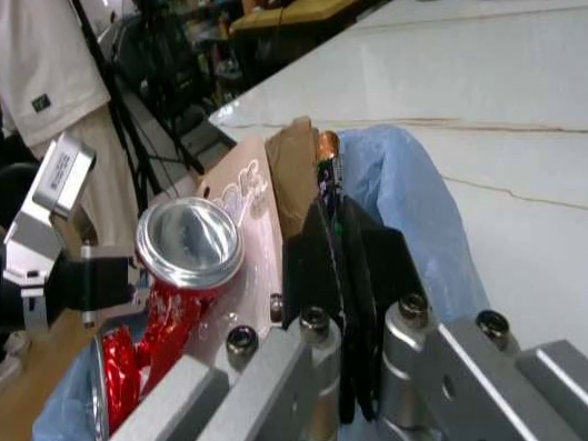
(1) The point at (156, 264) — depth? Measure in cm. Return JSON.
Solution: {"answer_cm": 17.9}
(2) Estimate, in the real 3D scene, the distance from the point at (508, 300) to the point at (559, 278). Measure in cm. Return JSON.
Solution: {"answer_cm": 3.7}
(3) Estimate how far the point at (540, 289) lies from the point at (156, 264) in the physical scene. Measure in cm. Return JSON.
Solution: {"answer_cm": 25.4}
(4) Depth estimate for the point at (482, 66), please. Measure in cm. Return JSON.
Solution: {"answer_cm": 51.6}
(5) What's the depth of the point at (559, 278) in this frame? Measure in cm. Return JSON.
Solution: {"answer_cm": 25.0}
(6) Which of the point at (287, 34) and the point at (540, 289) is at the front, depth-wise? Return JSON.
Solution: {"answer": "point at (540, 289)"}
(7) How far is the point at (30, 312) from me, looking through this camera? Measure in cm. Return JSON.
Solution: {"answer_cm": 28.6}
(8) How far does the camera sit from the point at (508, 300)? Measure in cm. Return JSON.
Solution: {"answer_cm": 25.3}
